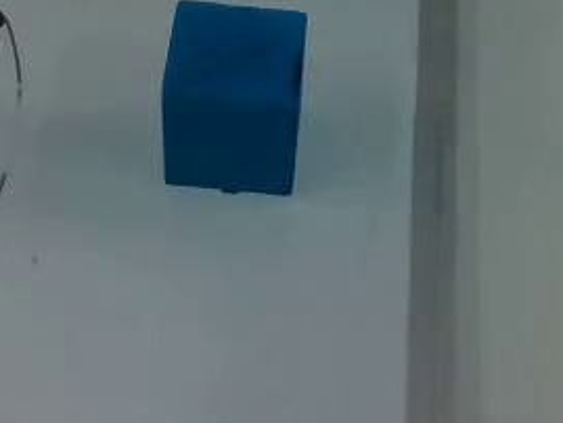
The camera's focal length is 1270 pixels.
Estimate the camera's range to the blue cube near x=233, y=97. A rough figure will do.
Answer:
441mm.
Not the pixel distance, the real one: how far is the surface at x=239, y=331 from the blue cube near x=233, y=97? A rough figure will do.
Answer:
81mm.
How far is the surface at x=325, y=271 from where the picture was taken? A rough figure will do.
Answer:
457mm.
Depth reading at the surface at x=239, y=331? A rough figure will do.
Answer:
440mm.
